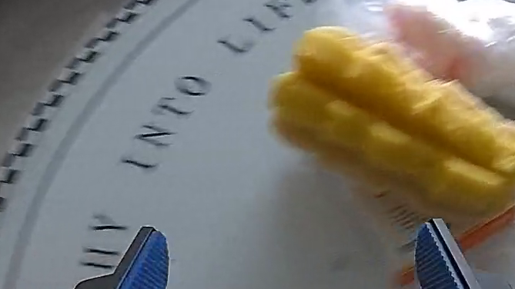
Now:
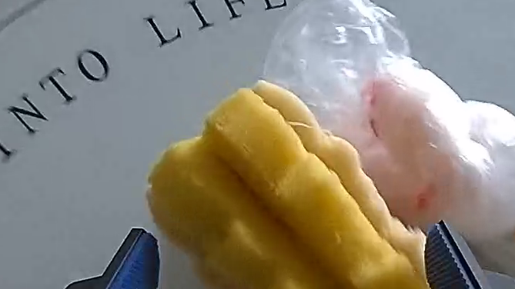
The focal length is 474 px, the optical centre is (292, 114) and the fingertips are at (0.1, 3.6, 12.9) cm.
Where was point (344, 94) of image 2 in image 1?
[375, 25]
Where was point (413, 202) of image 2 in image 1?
[444, 73]
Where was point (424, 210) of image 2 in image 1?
[453, 77]
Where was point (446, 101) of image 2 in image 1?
[444, 3]
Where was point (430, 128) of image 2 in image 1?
[436, 22]
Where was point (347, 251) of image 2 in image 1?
[402, 98]
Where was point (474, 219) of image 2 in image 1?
[491, 73]
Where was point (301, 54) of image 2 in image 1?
[339, 13]
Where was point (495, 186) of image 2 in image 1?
[497, 45]
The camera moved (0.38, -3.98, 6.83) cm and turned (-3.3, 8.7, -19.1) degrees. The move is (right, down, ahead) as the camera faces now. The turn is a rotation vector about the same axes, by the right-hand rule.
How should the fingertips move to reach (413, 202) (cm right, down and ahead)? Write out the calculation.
In image 1: (444, 73)
Lens distortion: small
Without the rotation = (444, 73) rotated by (3.3, -8.7, 19.1) degrees = (379, 87)
Shift in y = 87 - 202 = -115 px
Pixels from centre = 87 - 114 = -27 px
Depth = (focal length * move down - pixels from centre * move ahead) / shift = (474 * (-3.98) - (-27) * 6.83) / (-115) = (-1886.52 - (-184.41)) / (-115) = -1702.11 / (-115) = 14.8 cm
Right of the camera ≈ 3.9 cm
Down from the camera ≈ 2.9 cm
From the fingertips = (right, down, depth) - fingertips = (3.9, 2.9, 14.8) - (0.1, 3.6, 12.9) = (3.8, -0.7, 1.9) cm
Between the fingers? no
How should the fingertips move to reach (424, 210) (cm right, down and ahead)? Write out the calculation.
In image 1: (453, 77)
Lens distortion: small
Without the rotation = (453, 77) rotated by (3.3, -8.7, 19.1) degrees = (385, 93)
Shift in y = 93 - 210 = -117 px
Pixels from centre = 93 - 114 = -21 px
Depth = (focal length * move down - pixels from centre * move ahead) / shift = (474 * (-3.98) - (-21) * 6.83) / (-117) = (-1886.52 - (-143.43)) / (-117) = -1743.09 / (-117) = 14.9 cm
Right of the camera ≈ 4.3 cm
Down from the camera ≈ 3.2 cm
From the fingertips = (right, down, depth) - fingertips = (4.3, 3.2, 14.9) - (0.1, 3.6, 12.9) = (4.2, -0.4, 2.0) cm
Between the fingers? no
